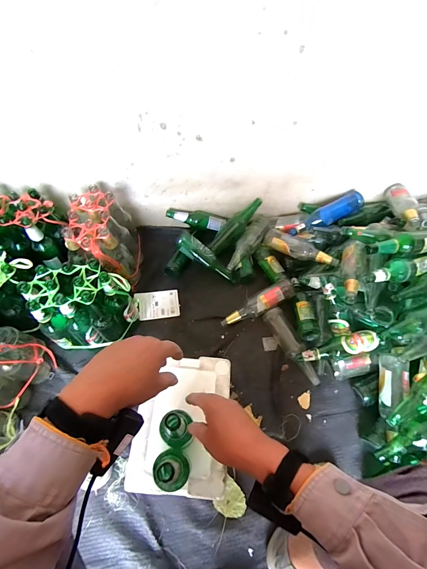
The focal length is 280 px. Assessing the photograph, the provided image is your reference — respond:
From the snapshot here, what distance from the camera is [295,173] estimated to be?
3.173 feet

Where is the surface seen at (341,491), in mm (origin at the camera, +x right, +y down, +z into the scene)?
(141, 229, 314)

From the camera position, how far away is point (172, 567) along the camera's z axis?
2.123ft

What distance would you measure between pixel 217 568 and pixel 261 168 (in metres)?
1.086

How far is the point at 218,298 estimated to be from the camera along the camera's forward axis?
102.1 centimetres

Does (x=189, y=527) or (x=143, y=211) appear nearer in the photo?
(x=189, y=527)

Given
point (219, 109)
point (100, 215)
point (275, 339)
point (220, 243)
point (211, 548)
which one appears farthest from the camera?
point (220, 243)

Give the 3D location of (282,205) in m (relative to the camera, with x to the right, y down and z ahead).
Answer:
(0.257, -0.297, 1.072)

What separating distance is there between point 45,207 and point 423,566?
1040 millimetres

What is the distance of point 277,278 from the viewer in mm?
998

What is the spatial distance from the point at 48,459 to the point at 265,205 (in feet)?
3.226

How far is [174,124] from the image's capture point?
80.3cm

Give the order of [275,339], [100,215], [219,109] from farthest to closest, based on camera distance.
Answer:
[275,339], [100,215], [219,109]

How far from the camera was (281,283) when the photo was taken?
935 mm

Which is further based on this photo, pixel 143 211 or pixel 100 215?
pixel 143 211

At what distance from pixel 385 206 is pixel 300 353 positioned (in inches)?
25.61

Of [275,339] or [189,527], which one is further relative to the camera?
[275,339]

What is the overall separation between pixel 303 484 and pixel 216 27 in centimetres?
87.6

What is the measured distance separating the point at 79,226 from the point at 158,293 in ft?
1.099

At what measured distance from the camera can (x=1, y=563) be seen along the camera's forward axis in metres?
0.221

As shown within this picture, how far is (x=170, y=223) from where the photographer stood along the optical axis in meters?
1.123

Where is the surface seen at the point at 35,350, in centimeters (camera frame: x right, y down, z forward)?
(-52.1, 19.5, 82.0)

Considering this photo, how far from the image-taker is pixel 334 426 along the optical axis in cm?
82.4
